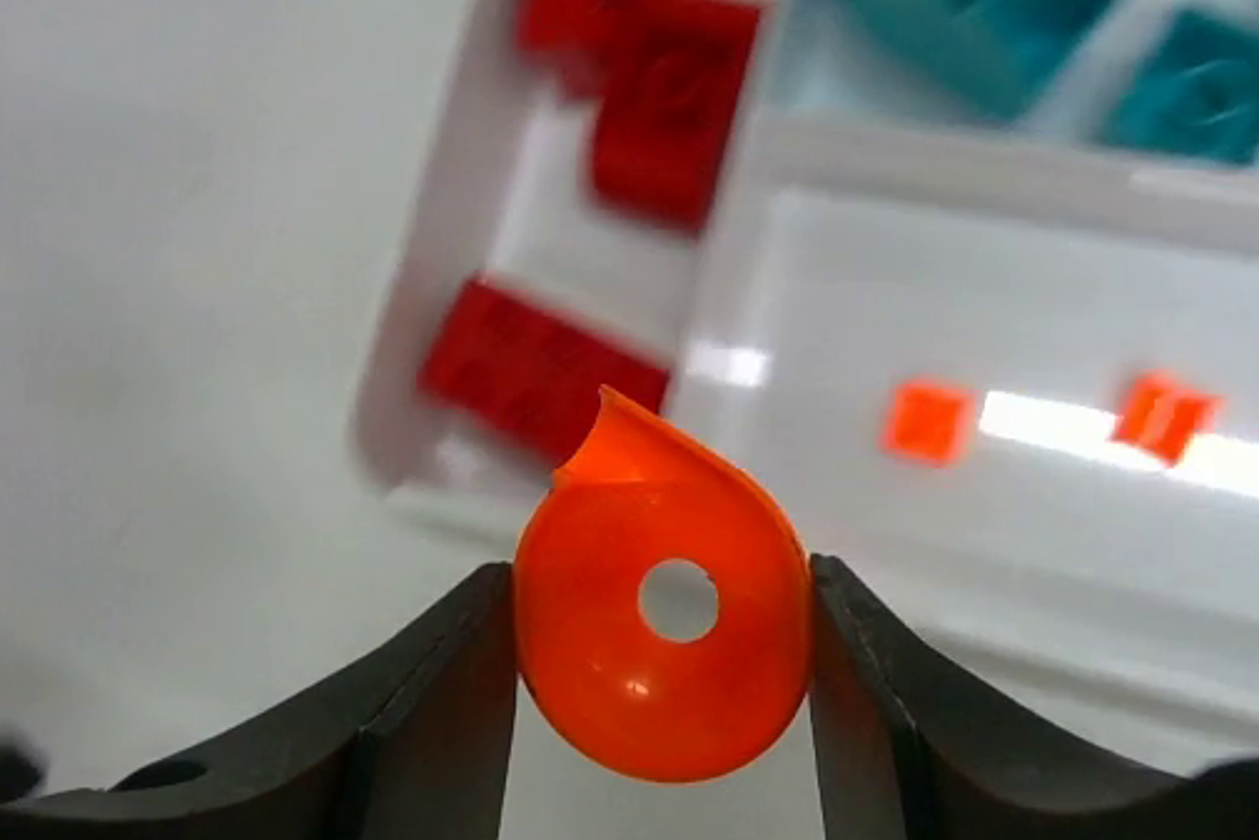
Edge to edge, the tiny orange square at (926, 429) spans 18 mm.
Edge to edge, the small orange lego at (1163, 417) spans 17 mm.
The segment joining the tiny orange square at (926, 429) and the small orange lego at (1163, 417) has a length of 52 mm.
